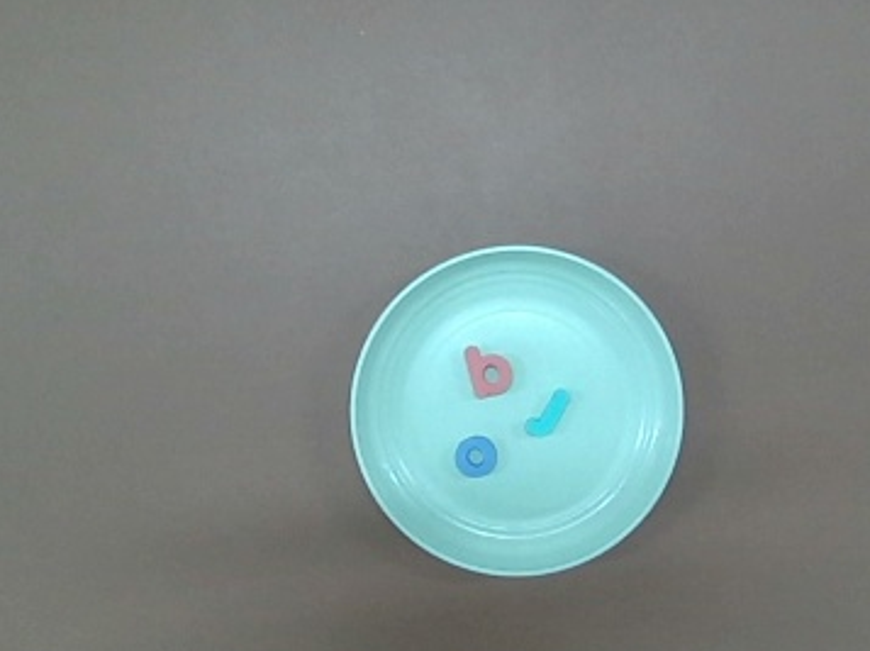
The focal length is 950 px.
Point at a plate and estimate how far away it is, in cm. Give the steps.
Pixel: (517, 384)
Edges: (352, 410), (683, 410)
Span in the image = 683 - 352 = 331 px
True span ≈ 19.6 cm
Depth = focal length × true span / span in the image = 950 × 19.6 / 331 = 56.3 cm
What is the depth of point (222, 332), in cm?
57.6
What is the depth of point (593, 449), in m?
0.582
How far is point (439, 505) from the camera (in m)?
0.578
